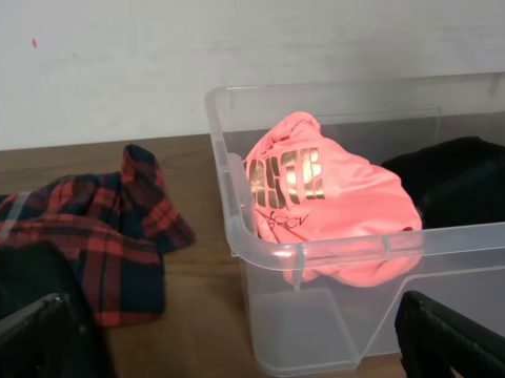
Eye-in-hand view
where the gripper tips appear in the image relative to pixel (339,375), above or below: Above.
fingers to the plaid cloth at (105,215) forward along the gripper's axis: 22cm.
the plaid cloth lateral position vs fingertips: Left 12cm.
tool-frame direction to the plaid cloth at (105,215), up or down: Down.
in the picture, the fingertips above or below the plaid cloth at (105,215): Below.
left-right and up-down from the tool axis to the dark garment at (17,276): Left 15cm, down 10cm.
